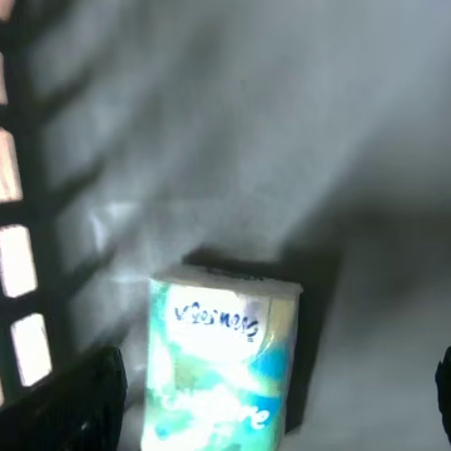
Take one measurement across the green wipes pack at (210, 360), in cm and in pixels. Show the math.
Actual span ≈ 5.2 cm
Endpoints: (149, 357), (290, 365)
Span in pixels = sqrt((290 - 149)^2 + (365 - 357)^2) = 141 px
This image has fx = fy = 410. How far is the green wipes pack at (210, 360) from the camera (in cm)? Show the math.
Depth = focal length * actual span / span in pixels = 410 * 5.2 / 141 = 15.1 cm
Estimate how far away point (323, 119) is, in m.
0.152
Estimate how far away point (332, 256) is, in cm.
16.0
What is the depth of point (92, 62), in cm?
15.6
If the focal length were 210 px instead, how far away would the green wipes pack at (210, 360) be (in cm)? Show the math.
Depth = focal length * actual span / span in pixels = 210 * 5.2 / 141 = 7.7 cm
